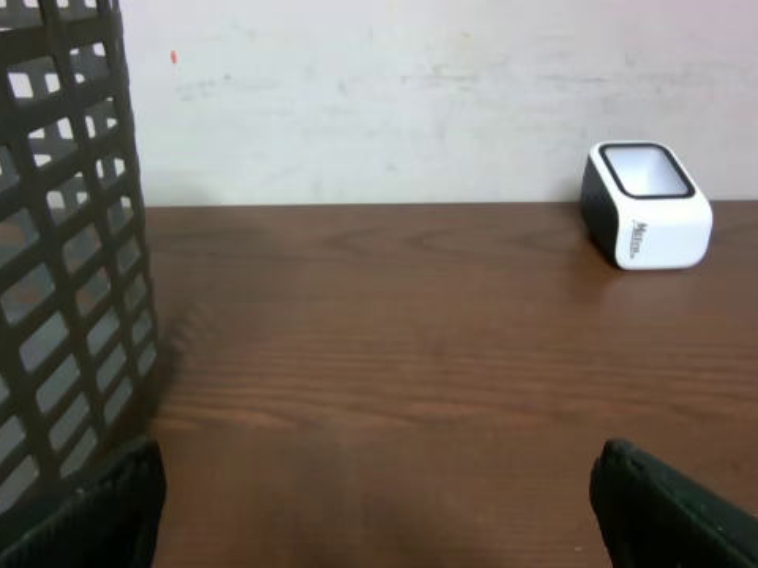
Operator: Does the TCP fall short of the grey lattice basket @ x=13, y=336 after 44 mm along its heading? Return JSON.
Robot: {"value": true}
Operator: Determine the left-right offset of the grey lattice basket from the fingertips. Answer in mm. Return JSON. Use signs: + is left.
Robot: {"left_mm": 133}
